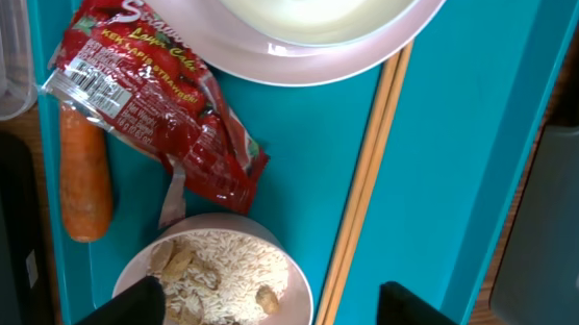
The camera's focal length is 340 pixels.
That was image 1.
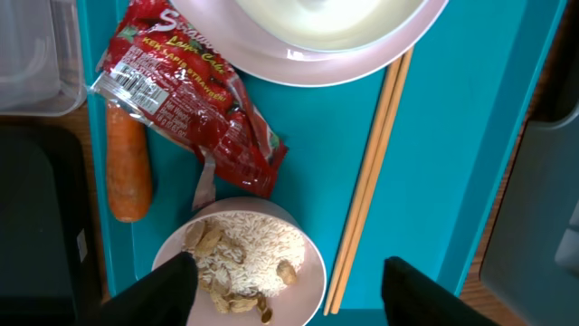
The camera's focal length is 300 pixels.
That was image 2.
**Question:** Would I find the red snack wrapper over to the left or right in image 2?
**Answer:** left

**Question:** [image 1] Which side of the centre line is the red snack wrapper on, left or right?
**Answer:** left

